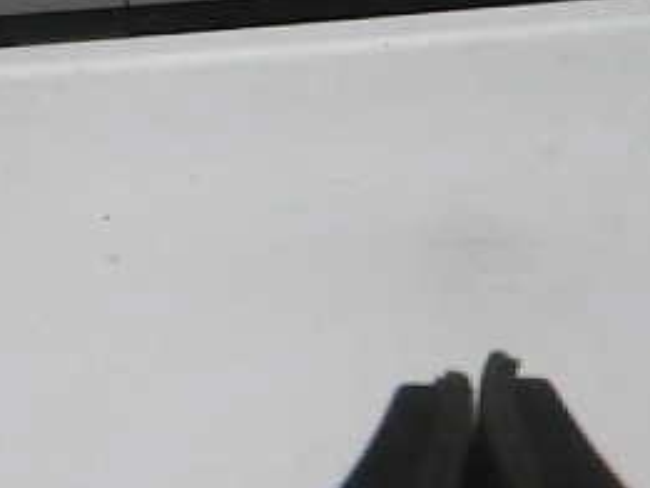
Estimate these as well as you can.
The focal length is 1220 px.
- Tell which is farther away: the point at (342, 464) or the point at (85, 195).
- The point at (85, 195)
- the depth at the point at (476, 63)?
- About 19.0 inches
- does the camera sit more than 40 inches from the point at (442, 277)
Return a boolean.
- False
